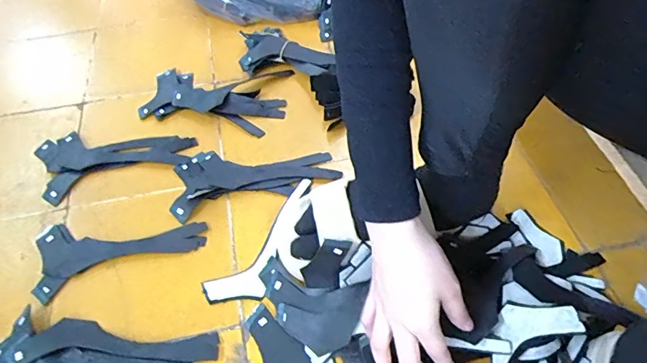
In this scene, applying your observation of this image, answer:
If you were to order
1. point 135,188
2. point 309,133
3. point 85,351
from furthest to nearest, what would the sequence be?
point 309,133 → point 135,188 → point 85,351

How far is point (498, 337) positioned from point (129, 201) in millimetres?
454

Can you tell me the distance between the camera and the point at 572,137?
0.61 meters

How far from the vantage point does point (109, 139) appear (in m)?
0.62

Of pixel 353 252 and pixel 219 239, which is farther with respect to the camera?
pixel 219 239

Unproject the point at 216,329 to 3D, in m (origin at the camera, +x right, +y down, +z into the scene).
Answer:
(-0.112, 0.155, 0.462)

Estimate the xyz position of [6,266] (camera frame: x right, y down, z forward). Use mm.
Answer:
(-368, 98, 512)

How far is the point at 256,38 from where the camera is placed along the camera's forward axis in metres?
0.73

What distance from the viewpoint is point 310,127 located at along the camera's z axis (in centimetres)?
64.7

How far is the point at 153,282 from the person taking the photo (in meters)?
0.49

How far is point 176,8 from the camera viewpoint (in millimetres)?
836

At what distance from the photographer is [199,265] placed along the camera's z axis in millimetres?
508

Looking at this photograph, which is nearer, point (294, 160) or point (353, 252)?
point (353, 252)

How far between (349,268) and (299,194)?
5.51 inches

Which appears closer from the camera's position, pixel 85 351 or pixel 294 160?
pixel 85 351

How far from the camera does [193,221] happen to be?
53.7 centimetres

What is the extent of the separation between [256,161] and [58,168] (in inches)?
10.43

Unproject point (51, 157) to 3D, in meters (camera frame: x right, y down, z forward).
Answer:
(-0.373, -0.032, 0.603)

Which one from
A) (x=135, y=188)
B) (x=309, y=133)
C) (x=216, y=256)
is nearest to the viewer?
(x=216, y=256)

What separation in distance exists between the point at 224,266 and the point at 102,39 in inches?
20.04

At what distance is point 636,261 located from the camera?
0.50 m

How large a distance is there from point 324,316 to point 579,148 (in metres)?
0.43

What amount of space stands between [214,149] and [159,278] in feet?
0.65
